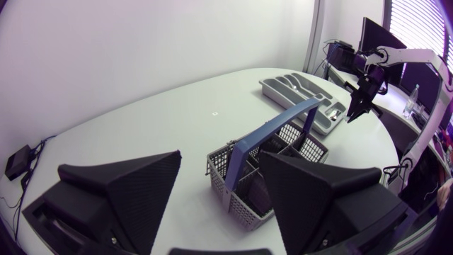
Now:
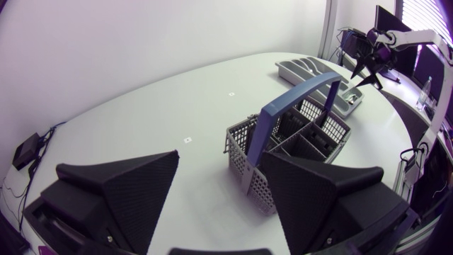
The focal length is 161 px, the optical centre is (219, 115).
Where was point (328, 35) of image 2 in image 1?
[314, 48]
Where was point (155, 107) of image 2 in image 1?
[142, 125]
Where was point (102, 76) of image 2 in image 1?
[91, 93]
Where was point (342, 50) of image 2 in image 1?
[328, 62]
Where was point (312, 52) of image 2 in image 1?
[297, 65]
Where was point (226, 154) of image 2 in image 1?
[208, 175]
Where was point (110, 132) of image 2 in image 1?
[99, 150]
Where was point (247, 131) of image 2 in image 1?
[227, 155]
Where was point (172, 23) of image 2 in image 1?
[159, 41]
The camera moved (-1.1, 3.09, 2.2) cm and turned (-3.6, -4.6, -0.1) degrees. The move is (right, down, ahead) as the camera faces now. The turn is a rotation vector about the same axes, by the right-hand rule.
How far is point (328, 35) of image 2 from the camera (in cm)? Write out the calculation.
In image 1: (314, 48)
Lens distortion: too large to triangulate
Estimated depth ≈ 74.9 cm
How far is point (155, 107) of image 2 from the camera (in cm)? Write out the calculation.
In image 1: (142, 125)
Lens distortion: too large to triangulate
Estimated depth ≈ 51.0 cm
